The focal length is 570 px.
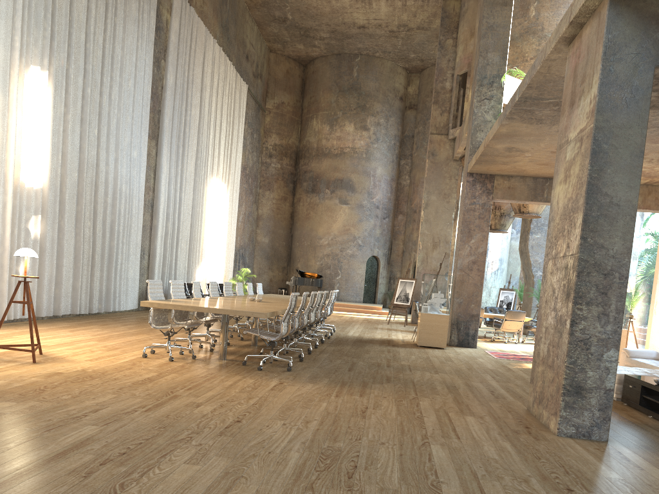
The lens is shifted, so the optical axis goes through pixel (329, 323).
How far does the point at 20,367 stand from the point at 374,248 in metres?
21.7

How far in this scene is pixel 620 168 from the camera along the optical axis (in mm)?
4879

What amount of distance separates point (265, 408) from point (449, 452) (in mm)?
1744

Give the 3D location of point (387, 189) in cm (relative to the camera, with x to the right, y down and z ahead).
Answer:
(276, -636, 2682)

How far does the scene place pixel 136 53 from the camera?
1318cm

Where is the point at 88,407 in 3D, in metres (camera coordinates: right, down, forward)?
(-1.98, 0.69, 4.65)

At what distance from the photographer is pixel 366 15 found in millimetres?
21829

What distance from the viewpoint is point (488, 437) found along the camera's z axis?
481 centimetres

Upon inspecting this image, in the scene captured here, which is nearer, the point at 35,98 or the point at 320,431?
the point at 320,431

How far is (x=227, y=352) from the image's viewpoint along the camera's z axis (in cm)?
855

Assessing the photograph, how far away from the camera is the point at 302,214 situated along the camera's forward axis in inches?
1066

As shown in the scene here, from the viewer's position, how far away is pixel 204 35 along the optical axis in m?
17.3

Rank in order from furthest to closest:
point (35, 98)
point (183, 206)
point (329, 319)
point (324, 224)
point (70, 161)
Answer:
point (324, 224) > point (329, 319) > point (183, 206) > point (70, 161) > point (35, 98)

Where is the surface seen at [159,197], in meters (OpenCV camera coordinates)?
(-4.57, -3.41, 15.25)

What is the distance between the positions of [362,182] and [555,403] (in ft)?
72.5

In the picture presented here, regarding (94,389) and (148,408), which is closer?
(148,408)

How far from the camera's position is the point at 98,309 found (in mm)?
12620

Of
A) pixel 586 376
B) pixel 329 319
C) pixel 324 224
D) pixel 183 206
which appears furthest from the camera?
pixel 324 224

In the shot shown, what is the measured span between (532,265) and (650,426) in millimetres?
13576

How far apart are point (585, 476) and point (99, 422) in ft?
11.6

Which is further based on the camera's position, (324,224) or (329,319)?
(324,224)

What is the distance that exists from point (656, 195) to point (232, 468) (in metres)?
12.0

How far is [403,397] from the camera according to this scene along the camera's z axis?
6.27 metres
